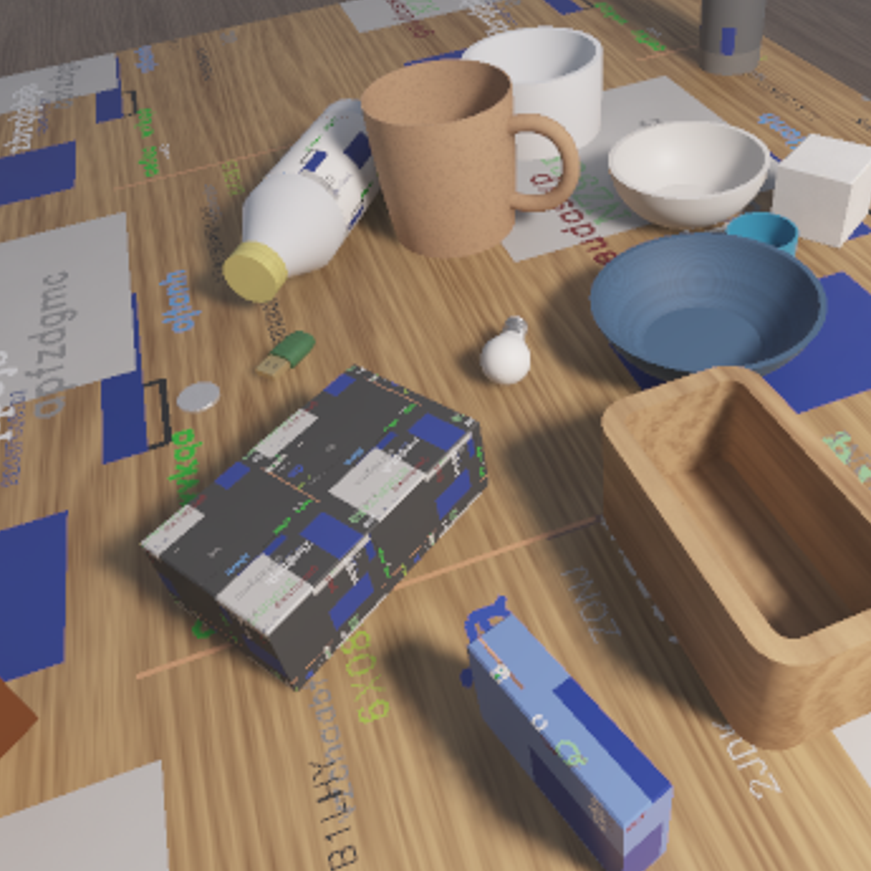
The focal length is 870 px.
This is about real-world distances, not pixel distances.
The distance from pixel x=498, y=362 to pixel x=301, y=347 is 4 inches.
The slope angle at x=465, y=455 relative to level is 89°.
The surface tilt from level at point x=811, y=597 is 0°.
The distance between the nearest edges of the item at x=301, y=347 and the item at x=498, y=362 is 4 inches.
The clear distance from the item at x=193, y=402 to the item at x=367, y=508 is 3 inches.
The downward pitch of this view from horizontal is 45°.
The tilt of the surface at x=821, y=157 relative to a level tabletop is 0°.
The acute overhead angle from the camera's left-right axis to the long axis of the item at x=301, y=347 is 56°.
